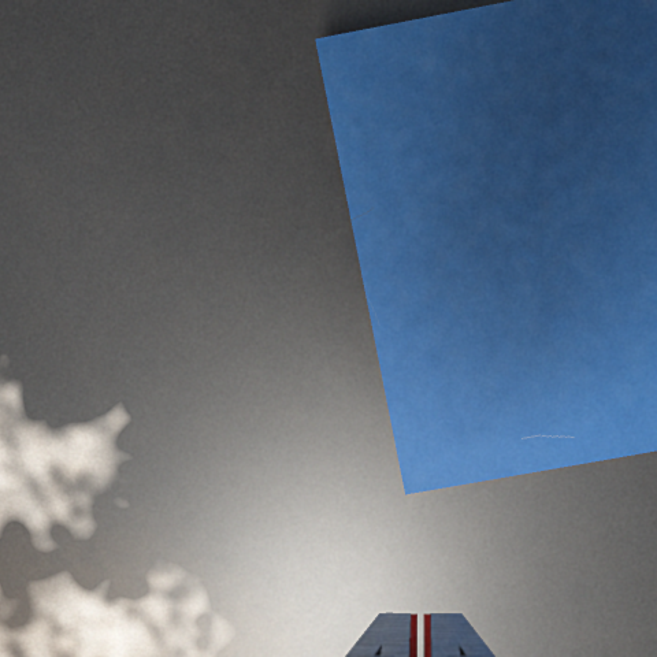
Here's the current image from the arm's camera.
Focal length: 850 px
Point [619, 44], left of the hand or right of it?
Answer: right
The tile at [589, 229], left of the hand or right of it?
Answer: right
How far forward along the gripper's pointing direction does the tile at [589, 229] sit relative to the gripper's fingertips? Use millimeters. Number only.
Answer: 44
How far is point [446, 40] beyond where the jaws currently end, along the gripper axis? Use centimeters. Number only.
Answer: 4.4
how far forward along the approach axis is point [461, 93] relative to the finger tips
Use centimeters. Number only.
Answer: 4.4
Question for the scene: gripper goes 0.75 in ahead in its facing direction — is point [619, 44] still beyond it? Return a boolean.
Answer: True
